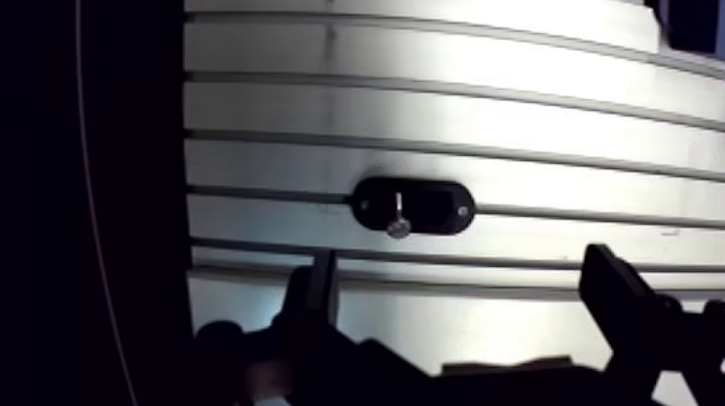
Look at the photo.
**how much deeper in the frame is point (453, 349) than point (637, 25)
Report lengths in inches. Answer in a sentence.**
Taking point (637, 25) as the reference, point (453, 349) is farther away by 3.5 inches.

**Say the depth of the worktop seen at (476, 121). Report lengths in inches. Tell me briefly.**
The depth of the worktop seen at (476, 121) is 16.0 inches.

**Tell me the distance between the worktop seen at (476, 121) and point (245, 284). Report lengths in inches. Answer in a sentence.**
The real-world distance between the worktop seen at (476, 121) and point (245, 284) is approximately 9.7 inches.

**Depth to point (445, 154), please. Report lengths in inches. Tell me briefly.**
The camera depth at point (445, 154) is 16.4 inches.

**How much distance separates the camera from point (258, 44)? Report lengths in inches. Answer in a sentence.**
Relative to the camera, point (258, 44) sits at a depth of 15.4 inches.

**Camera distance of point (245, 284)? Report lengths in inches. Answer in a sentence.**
In this image, the depth of point (245, 284) is roughly 17.5 inches.

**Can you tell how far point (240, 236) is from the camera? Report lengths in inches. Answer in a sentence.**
The estimated depth of point (240, 236) from the camera is 17.5 inches.

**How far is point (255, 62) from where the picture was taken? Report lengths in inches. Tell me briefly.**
The camera is separated from point (255, 62) by 15.6 inches.

